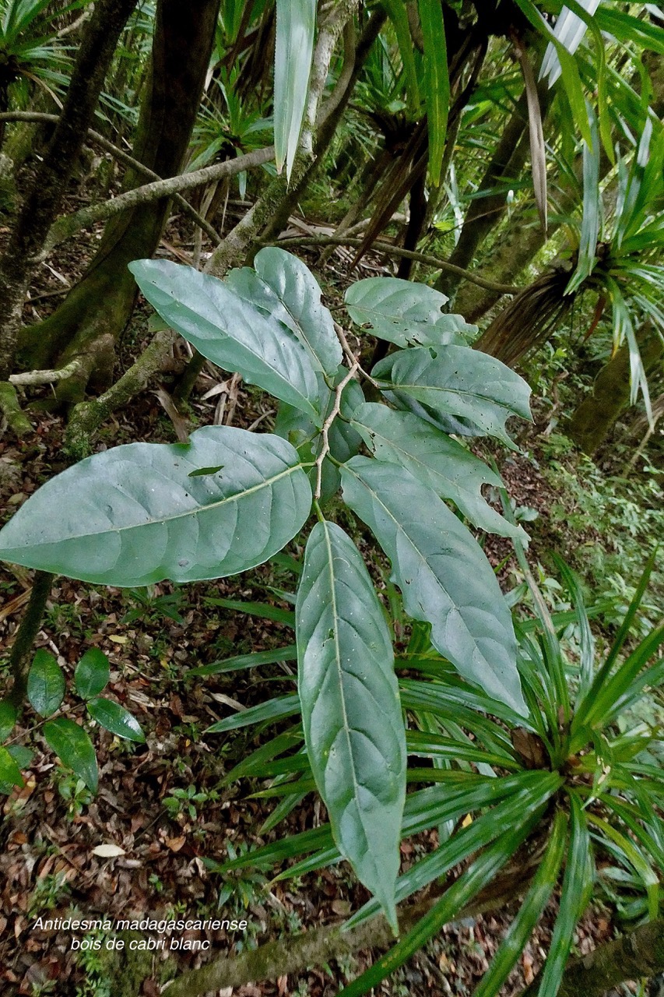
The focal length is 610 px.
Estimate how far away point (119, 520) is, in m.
0.50
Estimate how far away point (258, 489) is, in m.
0.55
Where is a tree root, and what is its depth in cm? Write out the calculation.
Pixel: (116, 395)
Edge pixels: (64, 449), (174, 334)
Size in pixels = √((174 - 64)² + (449 - 334)²) = 159 px
Real size ≈ 35.9 cm
Distance from the camera = focal length · real size / size in pixels = 610 · 35.9 / 159 = 137.7 cm
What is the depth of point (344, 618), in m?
0.54
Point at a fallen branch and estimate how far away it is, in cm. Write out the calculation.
Pixel: (397, 253)
Edge pixels: (261, 243), (522, 289)
Size in pixels = √((522 - 261)² + (289 - 243)²) = 265 px
Real size ≈ 63.3 cm
Distance from the camera = focal length · real size / size in pixels = 610 · 63.3 / 265 = 145.7 cm
